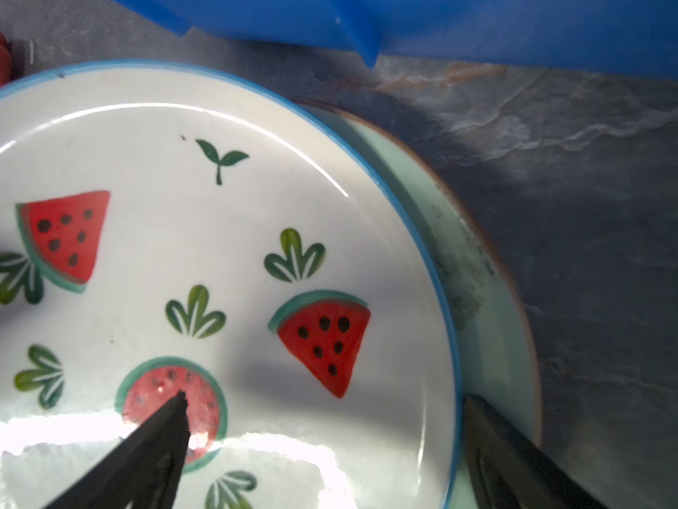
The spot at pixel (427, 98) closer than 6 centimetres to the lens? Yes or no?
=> no
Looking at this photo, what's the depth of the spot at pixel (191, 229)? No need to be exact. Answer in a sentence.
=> The spot at pixel (191, 229) appears at a camera distance of 11 centimetres.
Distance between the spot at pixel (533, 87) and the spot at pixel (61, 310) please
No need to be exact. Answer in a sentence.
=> The distance separating the spot at pixel (533, 87) and the spot at pixel (61, 310) is roughly 18 centimetres.
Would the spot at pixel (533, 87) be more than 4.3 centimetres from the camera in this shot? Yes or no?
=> yes
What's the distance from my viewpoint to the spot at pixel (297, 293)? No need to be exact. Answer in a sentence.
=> The camera sees the spot at pixel (297, 293) at a depth of 10 centimetres.
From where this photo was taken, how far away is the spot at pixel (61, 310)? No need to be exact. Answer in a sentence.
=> The spot at pixel (61, 310) appears at a camera distance of 11 centimetres.
